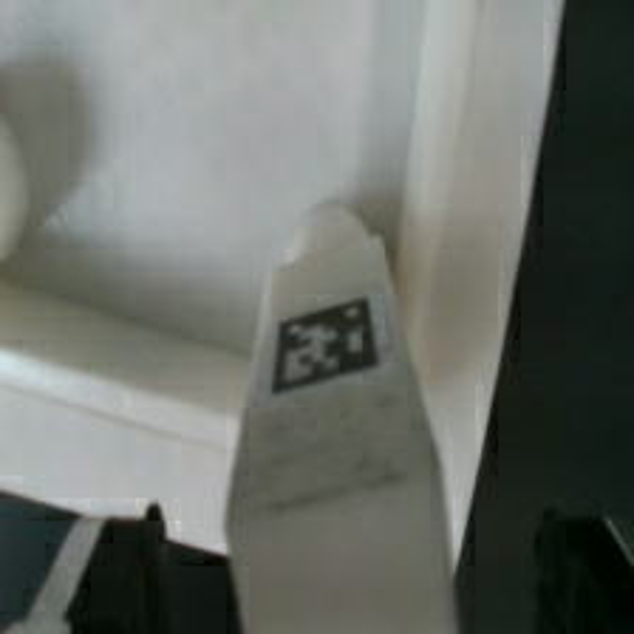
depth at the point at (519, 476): 16.5 cm
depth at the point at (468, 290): 12.1 cm
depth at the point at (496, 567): 17.3 cm
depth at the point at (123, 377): 12.9 cm
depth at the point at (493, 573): 17.3 cm
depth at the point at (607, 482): 16.6 cm
